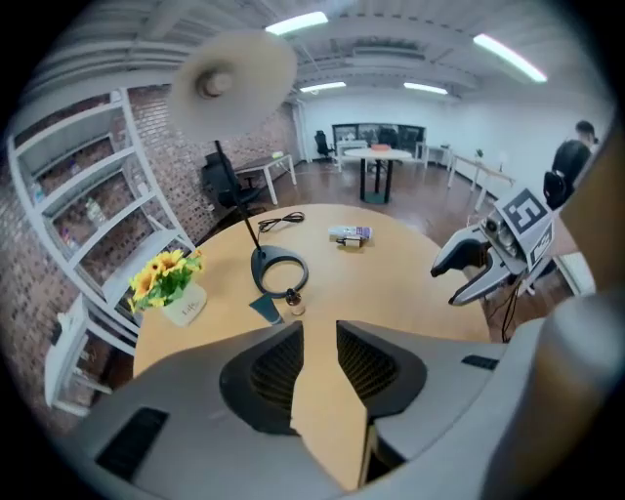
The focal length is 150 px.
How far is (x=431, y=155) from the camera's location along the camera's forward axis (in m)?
4.041

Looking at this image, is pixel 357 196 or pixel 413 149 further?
pixel 413 149

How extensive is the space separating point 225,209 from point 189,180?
80.0 cm

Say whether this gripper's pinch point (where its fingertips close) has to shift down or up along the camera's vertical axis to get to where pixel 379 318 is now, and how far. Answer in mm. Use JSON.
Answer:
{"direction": "down", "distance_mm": 101}

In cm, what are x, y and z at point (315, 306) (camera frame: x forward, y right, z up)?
(32.1, -0.1, -13.8)

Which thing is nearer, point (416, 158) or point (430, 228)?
point (430, 228)

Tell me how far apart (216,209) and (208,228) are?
1.137 ft

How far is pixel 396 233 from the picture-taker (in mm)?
479

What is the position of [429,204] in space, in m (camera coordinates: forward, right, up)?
(2.223, 2.026, 0.742)

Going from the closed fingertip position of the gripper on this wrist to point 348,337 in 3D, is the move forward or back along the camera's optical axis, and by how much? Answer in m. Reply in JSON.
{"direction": "back", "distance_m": 0.026}

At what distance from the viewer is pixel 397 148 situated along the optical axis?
392.8cm

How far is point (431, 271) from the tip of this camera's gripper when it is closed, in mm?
209

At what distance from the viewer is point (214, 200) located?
6.939 ft

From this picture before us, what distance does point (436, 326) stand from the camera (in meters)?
0.239

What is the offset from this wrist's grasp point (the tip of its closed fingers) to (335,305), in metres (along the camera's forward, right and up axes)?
(0.208, 0.035, -0.081)

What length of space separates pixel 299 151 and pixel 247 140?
10.116 ft

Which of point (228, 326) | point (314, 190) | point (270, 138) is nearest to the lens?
point (228, 326)

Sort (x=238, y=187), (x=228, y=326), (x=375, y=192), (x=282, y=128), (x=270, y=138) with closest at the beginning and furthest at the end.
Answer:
(x=228, y=326) < (x=238, y=187) < (x=375, y=192) < (x=270, y=138) < (x=282, y=128)

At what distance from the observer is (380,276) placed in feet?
1.180

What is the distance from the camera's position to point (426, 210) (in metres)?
2.089

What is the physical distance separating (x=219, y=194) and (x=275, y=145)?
9.462 ft

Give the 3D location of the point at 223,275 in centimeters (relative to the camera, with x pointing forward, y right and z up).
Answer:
(41.6, -29.4, -9.5)

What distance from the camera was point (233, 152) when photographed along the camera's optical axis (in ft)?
7.760

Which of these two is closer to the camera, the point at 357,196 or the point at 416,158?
the point at 357,196

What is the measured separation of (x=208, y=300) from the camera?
0.348 metres

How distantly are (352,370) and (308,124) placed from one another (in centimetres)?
639.0

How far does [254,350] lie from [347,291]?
30.5cm
